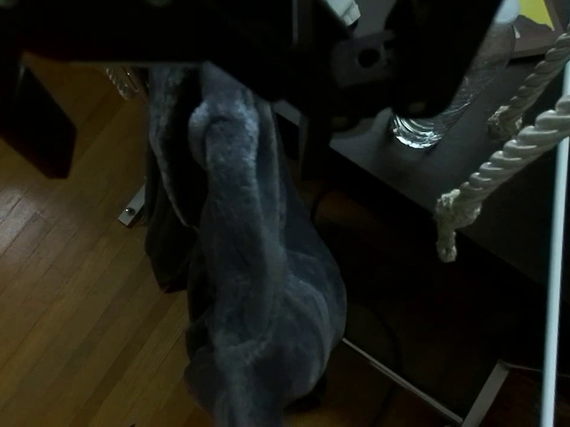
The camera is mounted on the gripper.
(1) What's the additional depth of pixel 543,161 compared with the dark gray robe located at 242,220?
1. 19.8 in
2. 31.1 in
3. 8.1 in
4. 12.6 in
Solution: 4
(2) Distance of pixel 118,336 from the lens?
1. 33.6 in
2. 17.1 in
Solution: 1
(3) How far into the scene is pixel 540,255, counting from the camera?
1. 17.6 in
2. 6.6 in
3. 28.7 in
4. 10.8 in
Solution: 1
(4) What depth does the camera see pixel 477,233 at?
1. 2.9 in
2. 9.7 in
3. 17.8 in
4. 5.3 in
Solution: 3
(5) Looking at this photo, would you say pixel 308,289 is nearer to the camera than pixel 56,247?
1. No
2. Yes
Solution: 2
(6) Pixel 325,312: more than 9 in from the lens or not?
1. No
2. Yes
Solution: 2
